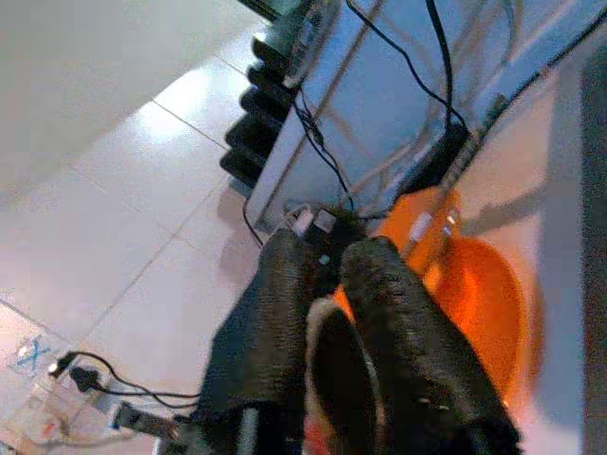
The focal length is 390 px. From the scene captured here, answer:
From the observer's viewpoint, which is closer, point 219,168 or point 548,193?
point 548,193

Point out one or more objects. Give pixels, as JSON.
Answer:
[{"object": "ladle", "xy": [341, 379]}]

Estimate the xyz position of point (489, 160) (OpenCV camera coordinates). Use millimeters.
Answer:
(201, -67, 410)

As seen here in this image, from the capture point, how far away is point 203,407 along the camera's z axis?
2.29 inches

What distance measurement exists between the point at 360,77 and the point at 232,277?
0.508 m

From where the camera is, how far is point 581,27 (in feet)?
1.221

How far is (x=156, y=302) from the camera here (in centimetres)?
75.6

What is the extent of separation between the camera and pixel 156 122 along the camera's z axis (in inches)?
37.21

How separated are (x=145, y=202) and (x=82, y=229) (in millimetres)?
138

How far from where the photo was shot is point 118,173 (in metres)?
0.860

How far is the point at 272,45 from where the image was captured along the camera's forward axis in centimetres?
59.1

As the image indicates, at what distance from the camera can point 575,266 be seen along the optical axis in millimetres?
221

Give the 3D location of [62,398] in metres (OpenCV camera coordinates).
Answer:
(-0.407, 0.296, 0.635)

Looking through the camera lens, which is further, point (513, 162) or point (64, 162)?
point (64, 162)

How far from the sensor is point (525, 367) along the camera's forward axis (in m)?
0.203

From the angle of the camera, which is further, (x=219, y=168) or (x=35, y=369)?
(x=219, y=168)

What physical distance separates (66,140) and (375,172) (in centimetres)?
70.7

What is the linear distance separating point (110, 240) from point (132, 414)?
0.693m
